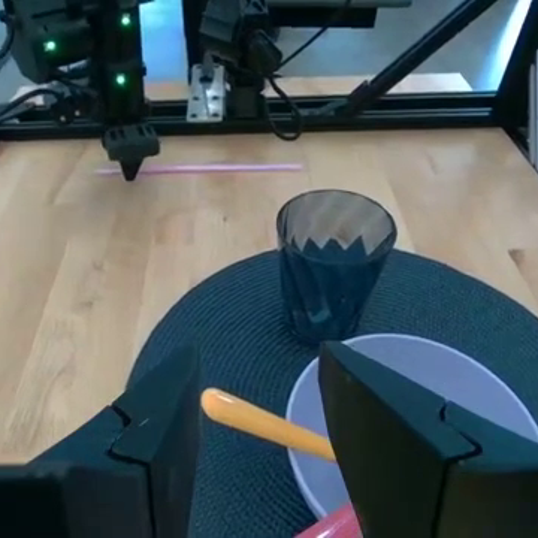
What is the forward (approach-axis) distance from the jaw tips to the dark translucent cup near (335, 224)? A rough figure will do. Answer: ~0.30 metres.
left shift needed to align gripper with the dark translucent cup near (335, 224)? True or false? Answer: False.
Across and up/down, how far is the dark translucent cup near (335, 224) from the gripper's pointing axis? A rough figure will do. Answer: Right by 0.09 metres, down by 0.04 metres.
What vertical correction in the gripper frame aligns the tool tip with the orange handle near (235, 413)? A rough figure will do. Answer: Down by 0.10 metres.
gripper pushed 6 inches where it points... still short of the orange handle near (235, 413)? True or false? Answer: False.
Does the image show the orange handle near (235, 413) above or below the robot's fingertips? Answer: Below.
